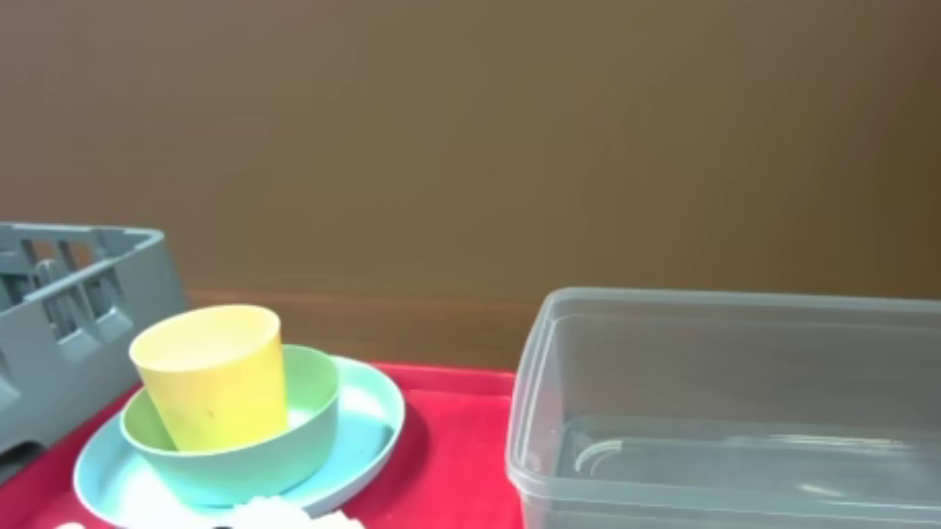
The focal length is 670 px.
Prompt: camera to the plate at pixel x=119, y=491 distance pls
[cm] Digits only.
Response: 36.6

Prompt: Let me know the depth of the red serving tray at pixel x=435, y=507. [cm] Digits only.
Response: 37.4

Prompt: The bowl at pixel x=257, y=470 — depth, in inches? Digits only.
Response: 13.5

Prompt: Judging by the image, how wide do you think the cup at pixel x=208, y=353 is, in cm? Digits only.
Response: 6.9

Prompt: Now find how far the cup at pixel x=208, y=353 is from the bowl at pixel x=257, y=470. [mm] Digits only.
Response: 69

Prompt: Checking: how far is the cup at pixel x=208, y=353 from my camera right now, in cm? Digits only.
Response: 35.6

